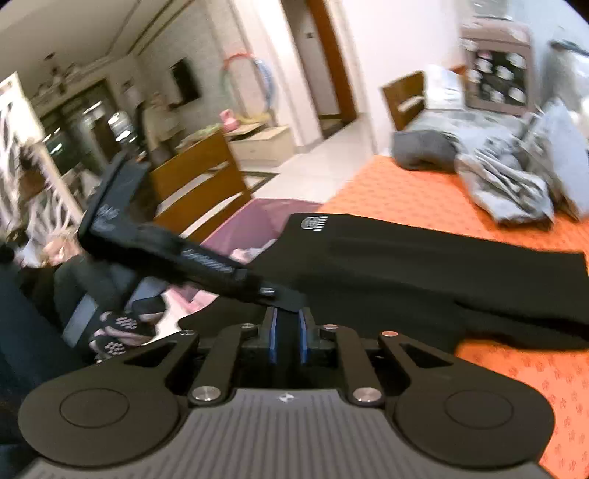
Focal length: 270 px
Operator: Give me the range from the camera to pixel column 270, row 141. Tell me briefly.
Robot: Somewhere near 2.71 m.
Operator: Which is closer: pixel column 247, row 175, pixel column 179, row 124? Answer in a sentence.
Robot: I'd say pixel column 247, row 175.
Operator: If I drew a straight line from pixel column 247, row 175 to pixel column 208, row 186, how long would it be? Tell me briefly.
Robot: Best guess: 2.15 m.
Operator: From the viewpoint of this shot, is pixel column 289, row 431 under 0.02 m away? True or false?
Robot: false
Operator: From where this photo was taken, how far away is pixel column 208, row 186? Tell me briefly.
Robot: 0.84 m or so.
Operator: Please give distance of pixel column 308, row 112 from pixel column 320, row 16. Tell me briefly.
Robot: Best guess: 1.57 m.
